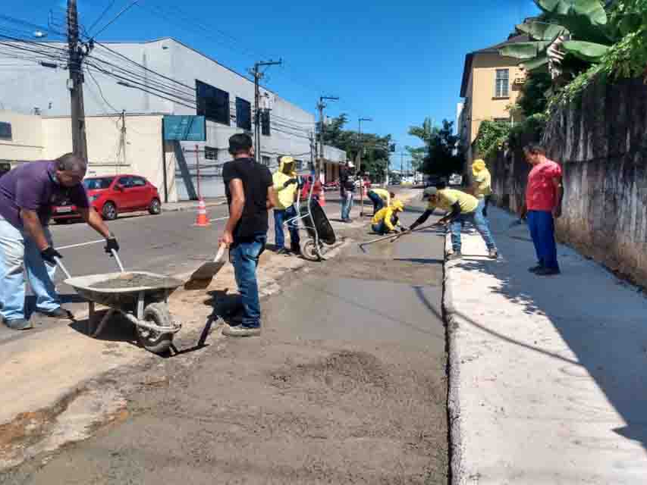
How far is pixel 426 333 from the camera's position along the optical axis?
16.5 ft

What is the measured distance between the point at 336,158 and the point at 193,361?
63.5 meters

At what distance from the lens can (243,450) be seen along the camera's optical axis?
9.30ft

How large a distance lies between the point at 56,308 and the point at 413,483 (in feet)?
13.3

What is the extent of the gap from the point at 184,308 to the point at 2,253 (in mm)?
1796

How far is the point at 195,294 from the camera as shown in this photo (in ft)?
20.7

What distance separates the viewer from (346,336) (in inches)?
193

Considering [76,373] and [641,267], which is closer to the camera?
[76,373]

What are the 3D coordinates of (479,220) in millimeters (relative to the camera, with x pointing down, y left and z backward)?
(-341, -2382, -8212)

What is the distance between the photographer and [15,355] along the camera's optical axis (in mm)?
4195

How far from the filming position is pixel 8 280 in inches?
185

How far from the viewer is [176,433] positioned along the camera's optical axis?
3.01m

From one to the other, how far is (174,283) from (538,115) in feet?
40.5

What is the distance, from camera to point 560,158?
1017 cm

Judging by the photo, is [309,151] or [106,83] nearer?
[106,83]

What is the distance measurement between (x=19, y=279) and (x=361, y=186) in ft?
50.2

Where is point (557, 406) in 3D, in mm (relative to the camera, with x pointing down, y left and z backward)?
(964, -1371, -3169)

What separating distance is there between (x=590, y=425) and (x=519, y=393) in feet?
1.59

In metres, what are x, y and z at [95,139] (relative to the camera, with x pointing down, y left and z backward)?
(-5.50, 12.21, -28.46)

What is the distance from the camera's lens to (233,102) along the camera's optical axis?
36530 mm

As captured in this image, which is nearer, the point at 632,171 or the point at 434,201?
the point at 632,171

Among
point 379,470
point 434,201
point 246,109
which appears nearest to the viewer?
point 379,470

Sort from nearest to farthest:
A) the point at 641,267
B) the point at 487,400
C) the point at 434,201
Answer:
1. the point at 487,400
2. the point at 641,267
3. the point at 434,201
